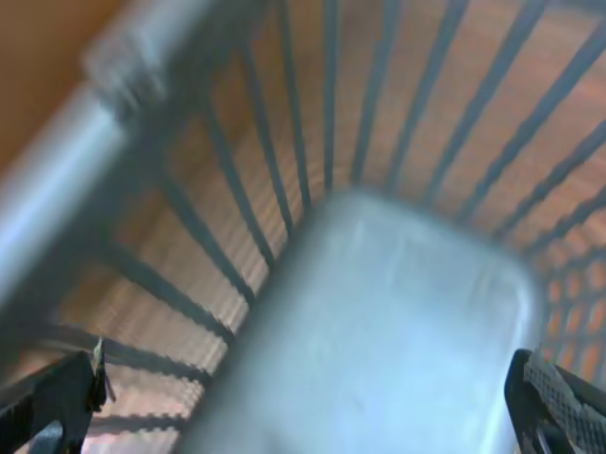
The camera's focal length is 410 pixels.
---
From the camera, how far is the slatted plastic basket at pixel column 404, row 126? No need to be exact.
330 millimetres
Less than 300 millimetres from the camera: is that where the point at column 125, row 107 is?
Yes
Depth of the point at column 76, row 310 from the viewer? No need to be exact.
156 millimetres
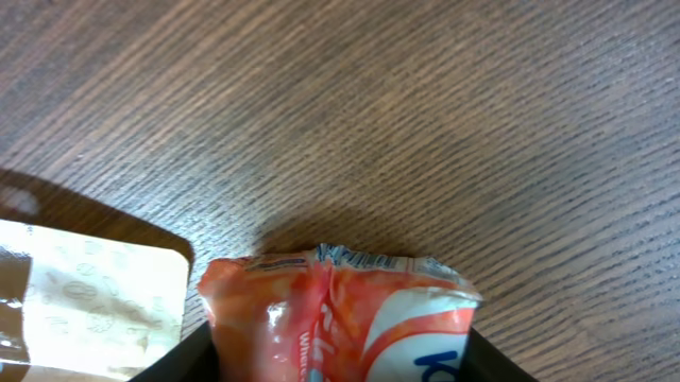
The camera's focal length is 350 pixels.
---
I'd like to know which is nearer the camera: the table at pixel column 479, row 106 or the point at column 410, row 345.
The point at column 410, row 345
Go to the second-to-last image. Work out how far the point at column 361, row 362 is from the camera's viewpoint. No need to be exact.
338 millimetres
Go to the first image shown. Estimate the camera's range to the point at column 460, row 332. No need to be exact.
344 millimetres
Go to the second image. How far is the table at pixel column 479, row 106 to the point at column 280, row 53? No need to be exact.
57 millimetres
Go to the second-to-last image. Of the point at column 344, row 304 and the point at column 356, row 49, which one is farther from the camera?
The point at column 344, row 304
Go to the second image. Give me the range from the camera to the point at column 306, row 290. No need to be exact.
72 millimetres
